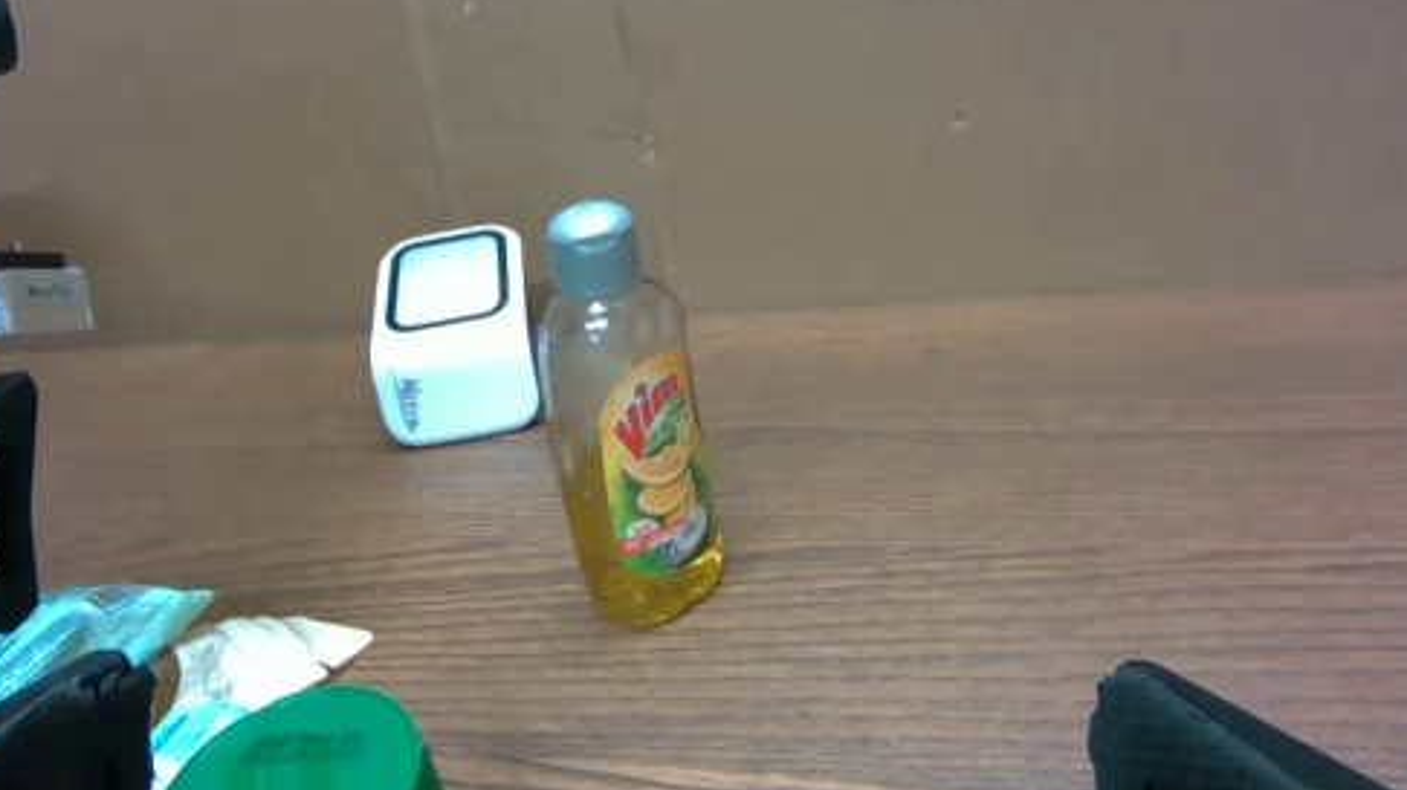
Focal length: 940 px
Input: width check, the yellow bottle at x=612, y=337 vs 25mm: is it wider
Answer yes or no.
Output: Yes
